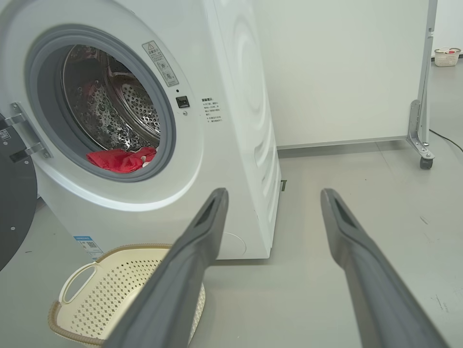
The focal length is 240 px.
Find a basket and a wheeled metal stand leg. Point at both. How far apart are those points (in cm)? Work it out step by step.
Basket: at (84, 315), depth ≈ 48.5 cm
Wheeled metal stand leg: at (414, 140), depth ≈ 94.0 cm
Offset across the image ≈ 107.6 cm
Depth offset = 94.0 - 48.5 = 45.5 cm
Distance = √(offset across the image² + depth offset²) = √(107.6² + 45.5²) = 116.8 cm
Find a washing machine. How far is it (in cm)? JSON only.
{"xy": [92, 75], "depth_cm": 61.7}
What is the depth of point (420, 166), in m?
0.873
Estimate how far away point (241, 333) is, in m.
0.483
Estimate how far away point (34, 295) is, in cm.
64.9
